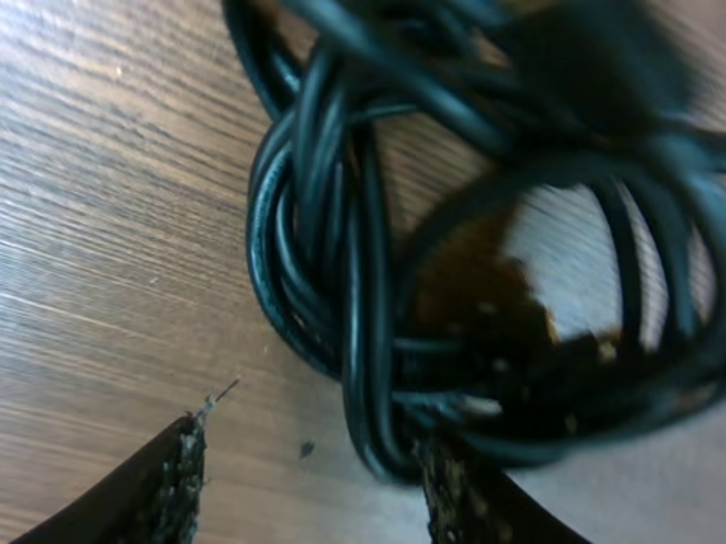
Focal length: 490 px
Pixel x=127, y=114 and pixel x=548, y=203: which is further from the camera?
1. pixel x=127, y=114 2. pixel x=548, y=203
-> 2
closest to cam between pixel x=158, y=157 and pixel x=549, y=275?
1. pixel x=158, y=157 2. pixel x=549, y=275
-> 1
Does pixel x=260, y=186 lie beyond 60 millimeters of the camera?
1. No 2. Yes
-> 2
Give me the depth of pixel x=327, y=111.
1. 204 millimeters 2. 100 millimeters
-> 2
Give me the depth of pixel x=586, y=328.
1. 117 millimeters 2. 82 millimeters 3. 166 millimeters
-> 3
